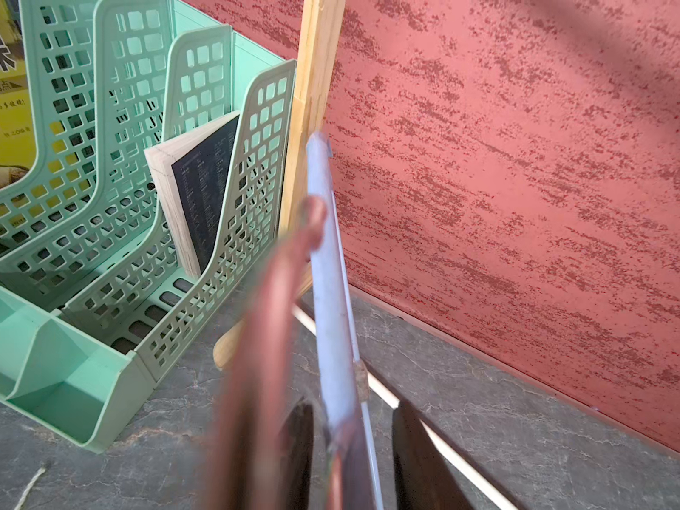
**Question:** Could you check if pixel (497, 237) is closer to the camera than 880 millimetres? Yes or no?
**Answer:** yes

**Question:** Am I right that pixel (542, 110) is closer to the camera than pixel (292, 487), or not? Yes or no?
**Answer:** no

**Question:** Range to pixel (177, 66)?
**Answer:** 274 millimetres

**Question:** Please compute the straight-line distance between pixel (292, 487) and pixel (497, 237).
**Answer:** 362 millimetres

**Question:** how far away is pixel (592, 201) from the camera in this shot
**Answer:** 284 millimetres

